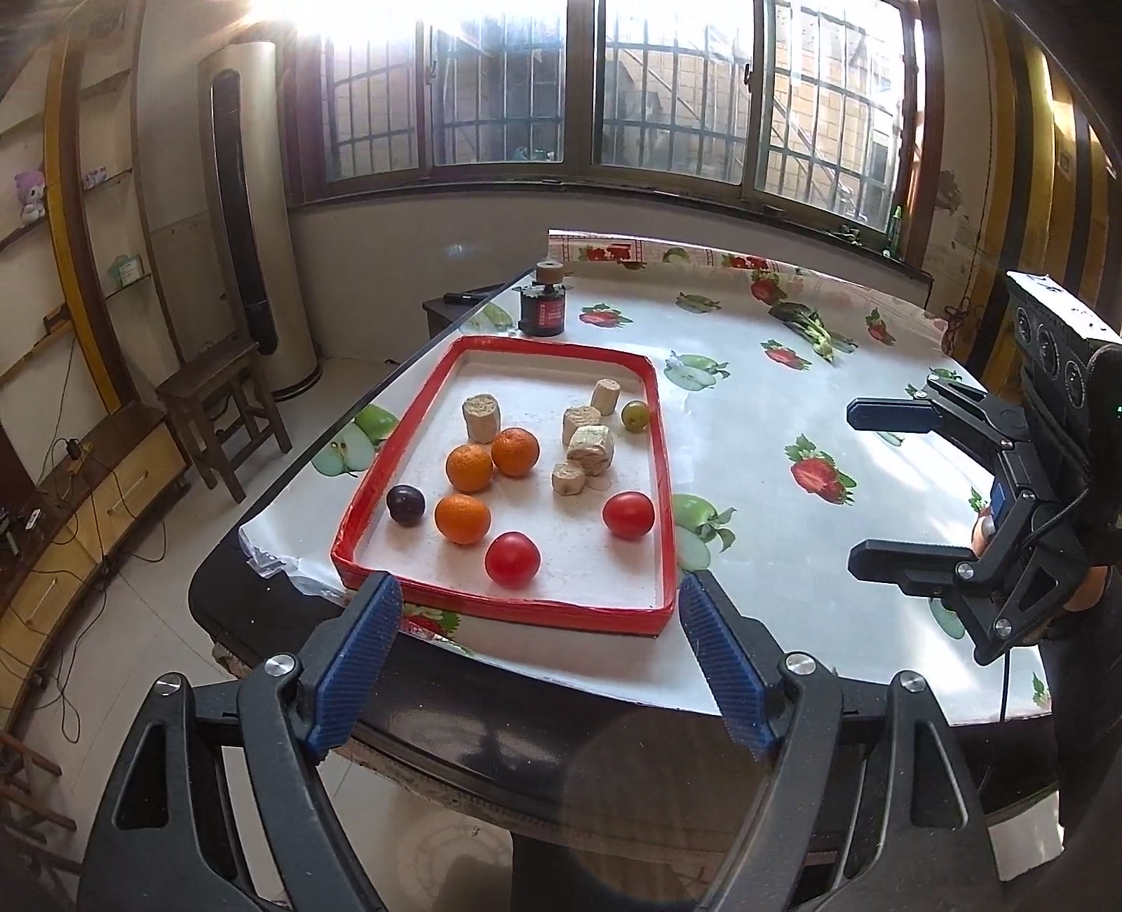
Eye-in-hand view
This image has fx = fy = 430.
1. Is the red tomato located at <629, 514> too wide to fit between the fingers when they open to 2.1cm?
Yep.
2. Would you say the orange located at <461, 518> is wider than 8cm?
Nope.
